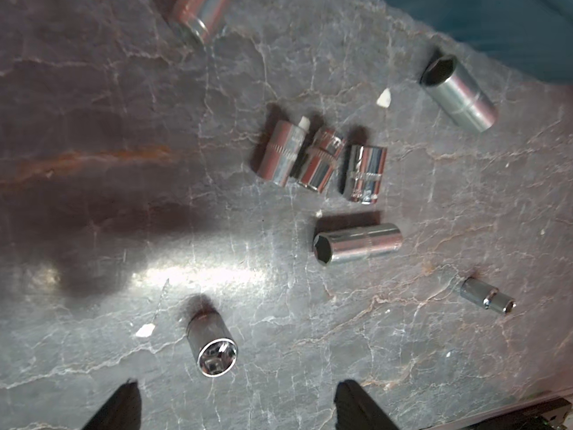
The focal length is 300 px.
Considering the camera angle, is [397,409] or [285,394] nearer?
[285,394]

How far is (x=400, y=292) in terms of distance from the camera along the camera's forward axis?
0.710 feet

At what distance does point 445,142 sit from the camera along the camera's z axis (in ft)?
0.645

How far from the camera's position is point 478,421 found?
1.154ft

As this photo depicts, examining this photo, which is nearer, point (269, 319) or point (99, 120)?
point (99, 120)

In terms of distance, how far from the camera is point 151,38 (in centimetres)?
10.2

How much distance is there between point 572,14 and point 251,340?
0.559ft

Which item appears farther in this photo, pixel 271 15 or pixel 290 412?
pixel 290 412

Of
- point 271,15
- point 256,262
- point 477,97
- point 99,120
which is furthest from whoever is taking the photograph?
point 477,97

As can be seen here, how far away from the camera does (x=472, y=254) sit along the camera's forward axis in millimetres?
247

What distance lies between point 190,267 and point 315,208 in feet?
0.229

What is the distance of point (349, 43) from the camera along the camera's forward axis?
0.475 ft

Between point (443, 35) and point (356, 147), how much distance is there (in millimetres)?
76

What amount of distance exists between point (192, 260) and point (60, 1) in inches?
3.87

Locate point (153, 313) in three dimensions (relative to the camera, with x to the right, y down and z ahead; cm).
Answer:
(-6.1, 4.3, 12.7)

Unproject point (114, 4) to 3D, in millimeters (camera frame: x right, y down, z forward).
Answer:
(-58, -66, 93)

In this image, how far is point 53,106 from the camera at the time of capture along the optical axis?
0.090m

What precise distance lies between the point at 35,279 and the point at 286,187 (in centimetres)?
11.3

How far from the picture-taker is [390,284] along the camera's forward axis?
208 mm

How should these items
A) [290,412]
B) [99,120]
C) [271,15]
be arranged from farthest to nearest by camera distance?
[290,412], [271,15], [99,120]

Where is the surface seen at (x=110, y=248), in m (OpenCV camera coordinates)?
(-0.072, 0.013, 0.110)

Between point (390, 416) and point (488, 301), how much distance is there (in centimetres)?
11.5

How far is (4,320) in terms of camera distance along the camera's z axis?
0.315 feet
